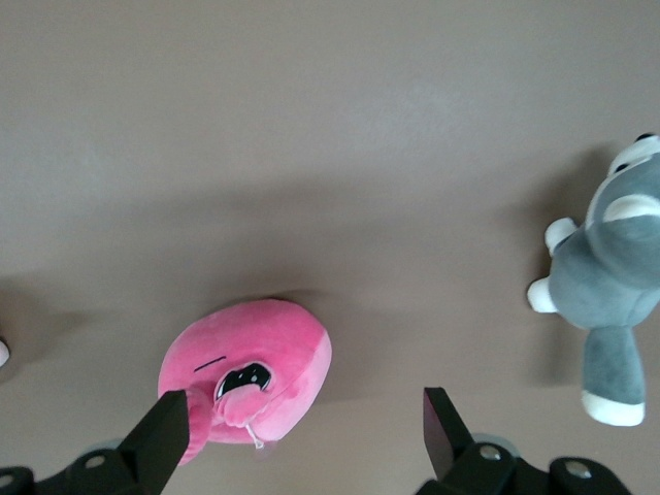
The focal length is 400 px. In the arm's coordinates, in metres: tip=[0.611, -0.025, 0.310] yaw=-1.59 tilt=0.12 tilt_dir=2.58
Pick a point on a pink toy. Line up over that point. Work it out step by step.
Pink toy: at (252, 376)
Going straight down, the gripper lands at: (337, 242)
Error right in the picture ≈ -0.064 m
Error up in the picture ≈ -0.080 m
Picture right, in the arm's axes = (cos(yaw), sin(yaw)) = (cos(-1.59), sin(-1.59)) = (-0.019, -1.000)
Picture up, in the arm's axes = (-sin(yaw), cos(yaw)) = (1.000, -0.019)
Move = error right * picture right + error up * picture up = -0.064 * (-0.019, -1.000) + (-0.080) * (1.000, -0.019) = (-0.079, 0.066) m
Target = tip + move = (0.611, -0.025) + (-0.079, 0.066) = (0.532, 0.041) m
Distance to move = sqrt((-0.079)^2 + 0.066^2) = 0.103 m
Lined up to begin with (within 0.02 m)? 0.103 >= 0.02, so no
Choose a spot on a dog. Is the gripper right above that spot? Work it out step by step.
Dog: at (608, 299)
Going straight down, the gripper lands at: (337, 242)
Error right in the picture ≈ 0.264 m
Error up in the picture ≈ -0.038 m
Picture right, in the arm's axes = (cos(yaw), sin(yaw)) = (cos(-1.59), sin(-1.59)) = (-0.019, -1.000)
Picture up, in the arm's axes = (-sin(yaw), cos(yaw)) = (1.000, -0.019)
Move = error right * picture right + error up * picture up = 0.264 * (-0.019, -1.000) + (-0.038) * (1.000, -0.019) = (-0.043, -0.263) m
Target = tip + move = (0.611, -0.025) + (-0.043, -0.263) = (0.568, -0.288) m
Distance to move = sqrt((-0.043)^2 + (-0.263)^2) = 0.266 m
Lined up (within 0.02 m)? 0.266 >= 0.02, so no
